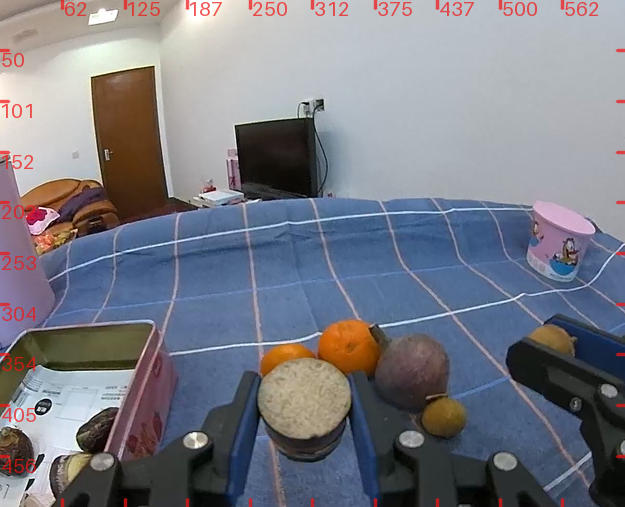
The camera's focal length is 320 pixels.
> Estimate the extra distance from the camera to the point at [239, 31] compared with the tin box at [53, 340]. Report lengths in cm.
~175.9 cm.
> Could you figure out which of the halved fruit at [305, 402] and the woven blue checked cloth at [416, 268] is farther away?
The woven blue checked cloth.
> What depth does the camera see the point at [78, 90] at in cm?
~278.1 cm.
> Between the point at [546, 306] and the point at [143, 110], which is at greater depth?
The point at [143, 110].
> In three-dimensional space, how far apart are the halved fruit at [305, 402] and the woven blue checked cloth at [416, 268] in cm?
~29.9 cm.
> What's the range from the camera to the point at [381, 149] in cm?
~139.9 cm.
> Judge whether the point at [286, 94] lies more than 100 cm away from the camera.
Yes.
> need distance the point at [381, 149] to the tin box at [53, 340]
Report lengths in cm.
~143.3 cm.
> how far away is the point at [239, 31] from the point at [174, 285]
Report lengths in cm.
~242.3 cm.
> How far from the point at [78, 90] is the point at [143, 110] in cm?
~100.0 cm.
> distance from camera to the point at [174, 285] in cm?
~33.4 cm.
